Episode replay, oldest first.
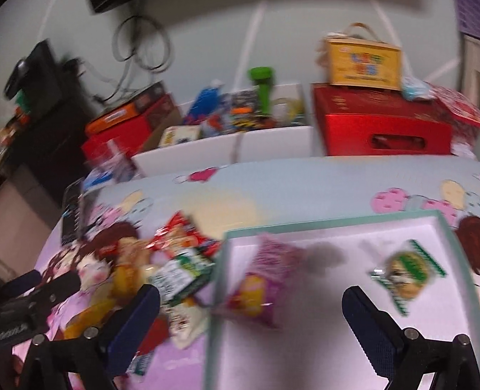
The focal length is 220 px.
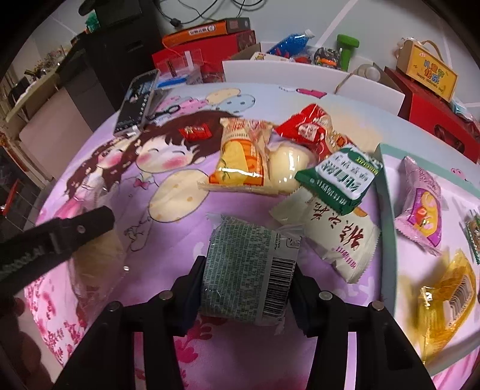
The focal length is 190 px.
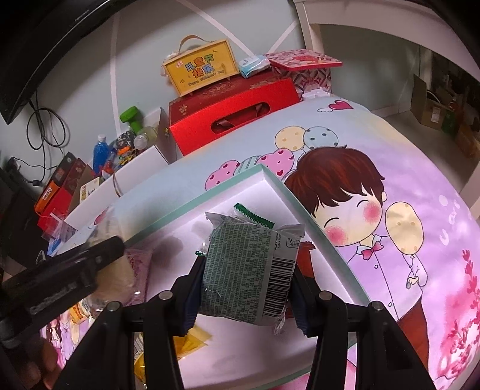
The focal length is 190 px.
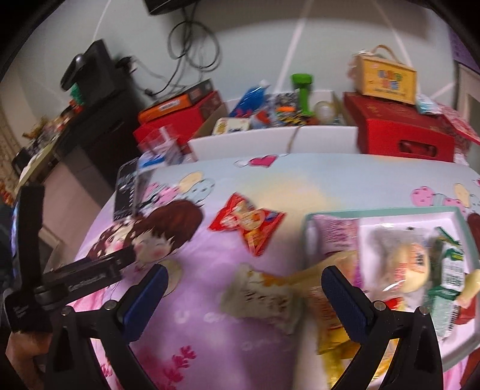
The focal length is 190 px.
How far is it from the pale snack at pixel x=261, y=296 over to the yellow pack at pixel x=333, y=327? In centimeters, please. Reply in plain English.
The distance from the pale snack at pixel x=261, y=296 to the yellow pack at pixel x=333, y=327 is 8.6 cm.
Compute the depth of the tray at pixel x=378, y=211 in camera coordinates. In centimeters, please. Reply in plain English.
From where the picture was taken, the tray at pixel x=378, y=211 is about 19.7 cm away.
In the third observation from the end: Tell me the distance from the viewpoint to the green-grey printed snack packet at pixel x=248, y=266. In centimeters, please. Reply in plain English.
The green-grey printed snack packet at pixel x=248, y=266 lies at roughly 9.6 cm from the camera.
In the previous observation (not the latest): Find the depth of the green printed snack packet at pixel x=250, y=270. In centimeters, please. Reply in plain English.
The green printed snack packet at pixel x=250, y=270 has a depth from the camera of 9.6 cm.
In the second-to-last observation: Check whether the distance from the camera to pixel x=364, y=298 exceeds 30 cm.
No
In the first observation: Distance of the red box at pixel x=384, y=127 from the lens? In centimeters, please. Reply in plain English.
In camera coordinates, the red box at pixel x=384, y=127 has a depth of 37.1 cm.
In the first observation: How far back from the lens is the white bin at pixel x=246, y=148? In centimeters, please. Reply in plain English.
Measured from the camera, the white bin at pixel x=246, y=148 is 42.7 cm away.
